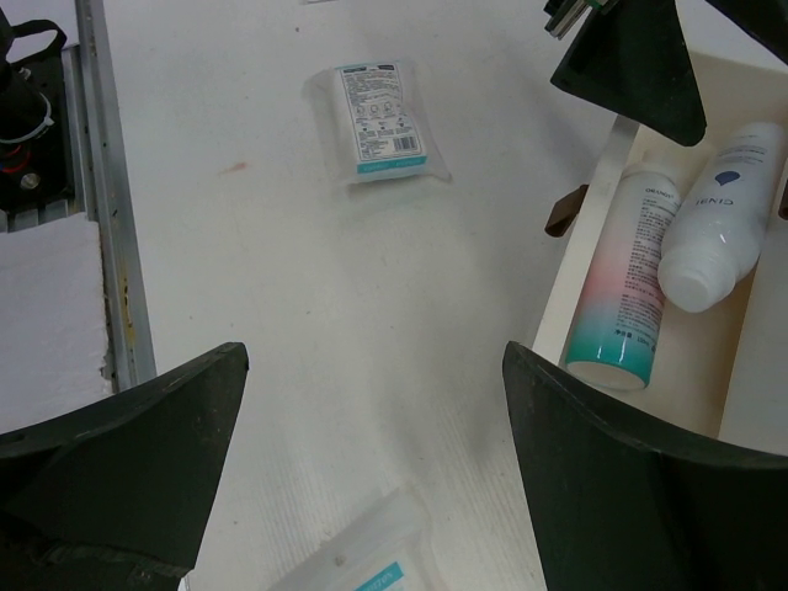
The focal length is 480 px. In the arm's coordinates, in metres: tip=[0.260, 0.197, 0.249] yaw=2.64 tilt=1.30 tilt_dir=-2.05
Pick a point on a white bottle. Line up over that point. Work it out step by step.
White bottle: pixel (712, 243)
Spot straight below the gripper: (399, 448)
Error right in the picture ~ 0.161 m
Error up in the picture ~ 0.080 m
Picture right, in the arm's axes = (cos(yaw), sin(yaw)) = (cos(2.64), sin(2.64)) = (-0.877, 0.481)
Picture up, in the arm's axes = (-sin(yaw), cos(yaw)) = (-0.481, -0.877)
Move = error right * picture right + error up * picture up = 0.161 * (-0.877, 0.481) + 0.080 * (-0.481, -0.877) = (-0.180, 0.007) m
New position = tip + move = (0.260, 0.197) + (-0.180, 0.007) = (0.080, 0.204) m
Length of the move = sqrt((-0.180)**2 + 0.007**2) = 0.180 m
Lined up before moving (within 0.02 m)? 0.180 >= 0.02, so no
